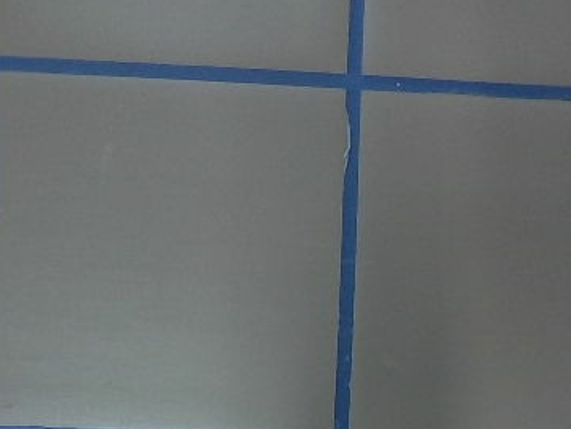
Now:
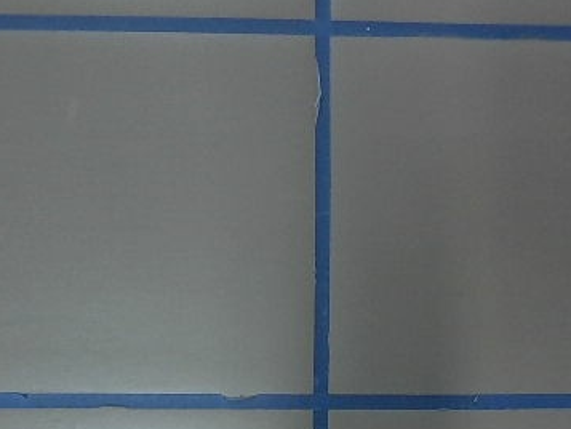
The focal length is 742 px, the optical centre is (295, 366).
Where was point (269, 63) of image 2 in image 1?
[301, 114]
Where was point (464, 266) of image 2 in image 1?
[484, 317]
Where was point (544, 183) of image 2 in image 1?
[564, 238]
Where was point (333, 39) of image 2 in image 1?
[364, 93]
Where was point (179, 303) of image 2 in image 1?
[205, 343]
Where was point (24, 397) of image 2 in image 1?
out of view
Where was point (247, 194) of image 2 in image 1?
[275, 240]
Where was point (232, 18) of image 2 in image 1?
[267, 69]
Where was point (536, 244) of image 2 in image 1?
[555, 297]
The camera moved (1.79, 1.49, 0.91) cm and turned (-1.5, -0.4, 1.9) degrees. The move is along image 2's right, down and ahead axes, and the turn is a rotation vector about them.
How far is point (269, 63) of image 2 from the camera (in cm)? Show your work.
In image 1: (301, 114)
Lens distortion: small
With the camera's turn undone = (301, 114) rotated by (1.5, 0.4, -1.9) degrees = (297, 92)
Shift in y = 92 - 63 = 29 px
Pixels from centre = 92 - 366 = -274 px
Depth = (focal length * move down - pixels from centre * move ahead) / shift = (742 * 1.49 - (-274) * 0.91) / 29 = (1105.58 - (-249.34)) / 29 = 1354.92 / 29 = 46.7 cm
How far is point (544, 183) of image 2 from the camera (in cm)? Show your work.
In image 1: (564, 238)
Lens distortion: small
With the camera's turn undone = (564, 238) rotated by (1.5, 0.4, -1.9) degrees = (566, 209)
Shift in y = 209 - 183 = 26 px
Pixels from centre = 209 - 366 = -157 px
Depth = (focal length * move down - pixels from centre * move ahead) / shift = (742 * 1.49 - (-157) * 0.91) / 26 = (1105.58 - (-142.87)) / 26 = 1248.45 / 26 = 48.0 cm
